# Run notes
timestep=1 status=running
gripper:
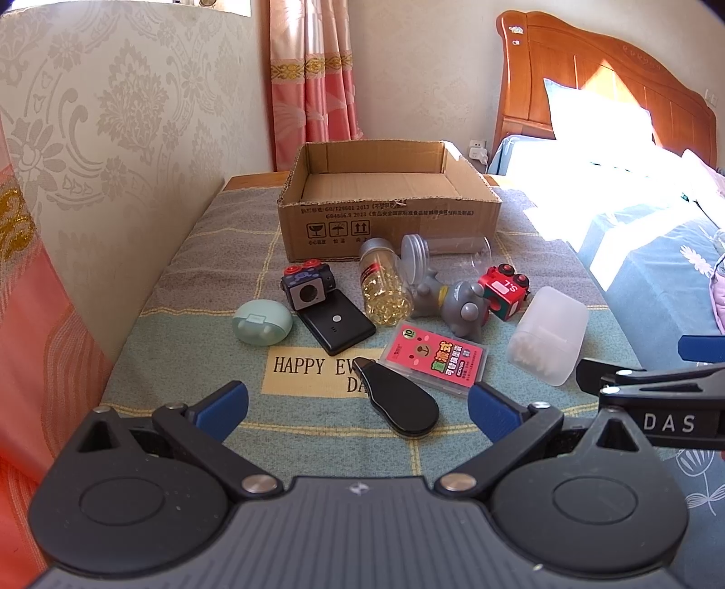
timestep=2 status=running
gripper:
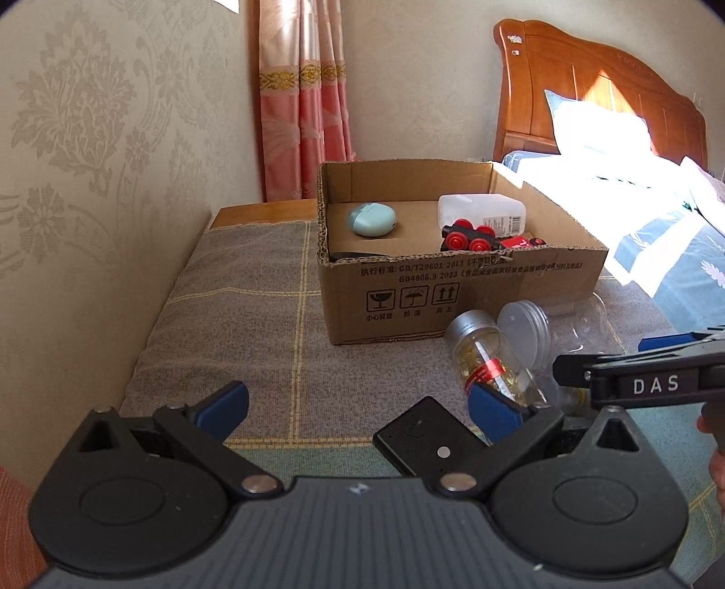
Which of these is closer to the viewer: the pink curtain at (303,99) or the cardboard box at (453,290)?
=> The cardboard box
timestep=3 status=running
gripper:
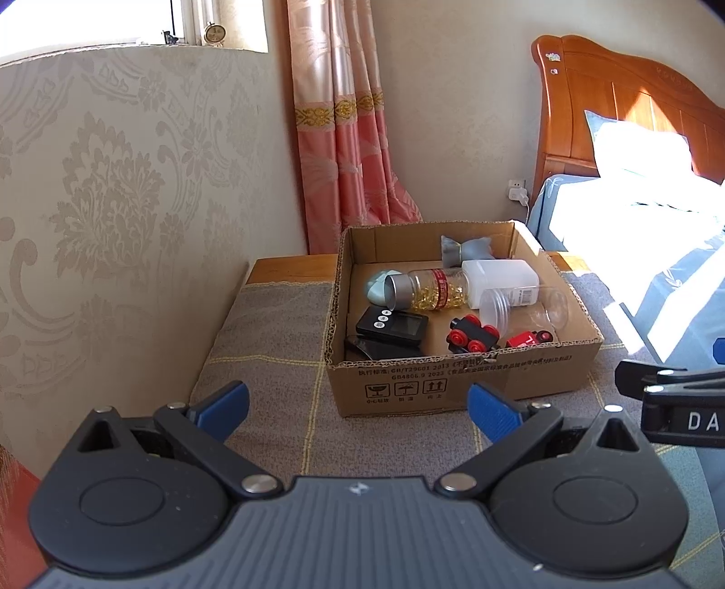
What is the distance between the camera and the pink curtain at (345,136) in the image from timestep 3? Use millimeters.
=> 790 mm
